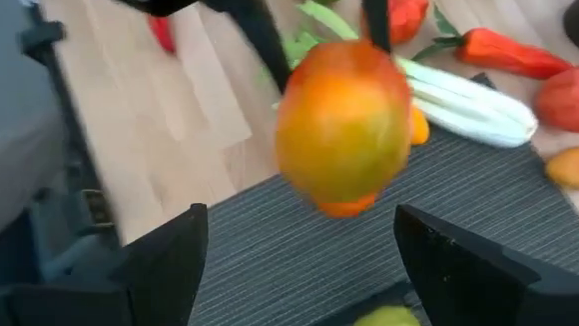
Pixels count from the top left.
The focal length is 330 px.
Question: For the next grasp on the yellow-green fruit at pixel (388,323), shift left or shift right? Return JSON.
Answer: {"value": "right"}

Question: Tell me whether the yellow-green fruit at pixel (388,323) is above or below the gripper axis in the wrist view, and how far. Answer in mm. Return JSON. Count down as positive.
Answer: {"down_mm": 198}

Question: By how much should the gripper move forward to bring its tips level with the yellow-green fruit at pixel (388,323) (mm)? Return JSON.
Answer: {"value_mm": 139}

